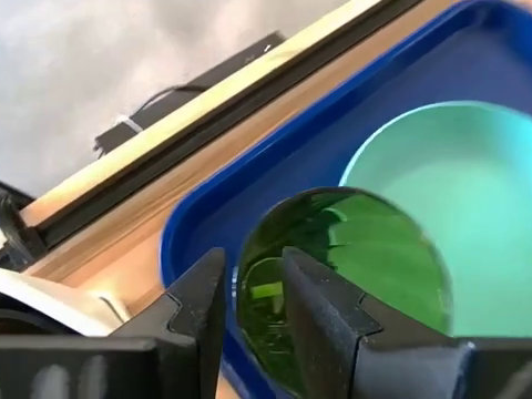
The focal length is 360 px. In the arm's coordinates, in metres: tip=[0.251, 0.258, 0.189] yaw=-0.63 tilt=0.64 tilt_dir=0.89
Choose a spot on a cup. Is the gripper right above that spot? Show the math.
Cup: at (389, 259)
Spot straight below the gripper: (248, 276)
Error right in the picture: about 0.065 m
Error up in the picture: about 0.008 m
Picture right, in the arm's axes = (cos(yaw), sin(yaw)) = (cos(-0.63), sin(-0.63)) = (0.808, -0.589)
Picture up, in the arm's axes = (-sin(yaw), cos(yaw)) = (0.589, 0.808)
Move = error right * picture right + error up * picture up = 0.065 * (0.808, -0.589) + 0.008 * (0.589, 0.808) = (0.057, -0.032) m
Target = tip + move = (0.251, 0.258) + (0.057, -0.032) = (0.308, 0.226) m
Distance to move = sqrt(0.057^2 + (-0.032)^2) = 0.065 m
Lined up (within 0.02 m)? 0.065 >= 0.02, so no
